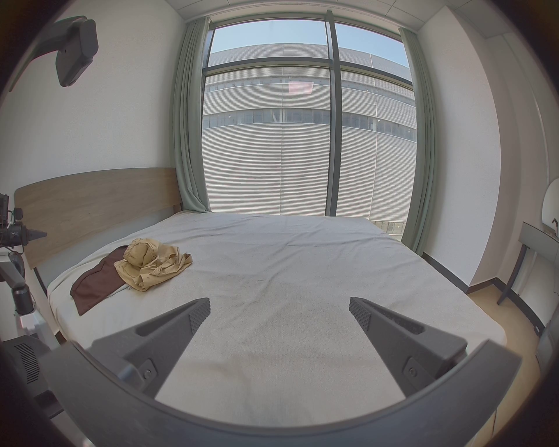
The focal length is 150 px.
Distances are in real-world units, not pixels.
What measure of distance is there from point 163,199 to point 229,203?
2.226 feet

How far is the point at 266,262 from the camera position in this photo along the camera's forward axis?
25.39 inches

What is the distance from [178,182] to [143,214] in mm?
492

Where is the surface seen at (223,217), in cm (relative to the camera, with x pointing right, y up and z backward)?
(-50.2, 5.7, -132.2)

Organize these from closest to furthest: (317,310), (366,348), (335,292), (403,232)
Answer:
(366,348) → (317,310) → (335,292) → (403,232)

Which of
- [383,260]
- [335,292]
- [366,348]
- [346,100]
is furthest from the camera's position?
[346,100]

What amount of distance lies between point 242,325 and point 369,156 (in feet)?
5.371

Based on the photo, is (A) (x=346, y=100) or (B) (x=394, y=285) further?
(A) (x=346, y=100)

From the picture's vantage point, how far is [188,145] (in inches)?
49.83

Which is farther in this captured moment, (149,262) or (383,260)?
(383,260)

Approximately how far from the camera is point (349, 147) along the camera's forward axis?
127.1cm

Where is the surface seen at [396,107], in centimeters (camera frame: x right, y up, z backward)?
(123.9, 121.9, -107.8)

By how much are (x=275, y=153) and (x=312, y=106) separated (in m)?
0.623

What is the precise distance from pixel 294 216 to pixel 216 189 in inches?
34.74

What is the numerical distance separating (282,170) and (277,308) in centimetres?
131.7

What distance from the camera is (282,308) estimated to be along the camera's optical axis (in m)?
0.407

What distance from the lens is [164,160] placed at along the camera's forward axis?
122.8 centimetres

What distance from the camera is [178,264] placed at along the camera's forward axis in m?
0.538

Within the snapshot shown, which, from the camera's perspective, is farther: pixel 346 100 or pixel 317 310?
pixel 346 100

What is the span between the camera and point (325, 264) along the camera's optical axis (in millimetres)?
630

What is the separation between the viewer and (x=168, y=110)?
112.3 cm

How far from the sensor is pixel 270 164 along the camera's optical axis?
1452mm

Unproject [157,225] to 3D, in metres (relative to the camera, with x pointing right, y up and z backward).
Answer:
(-0.981, -0.017, -1.024)
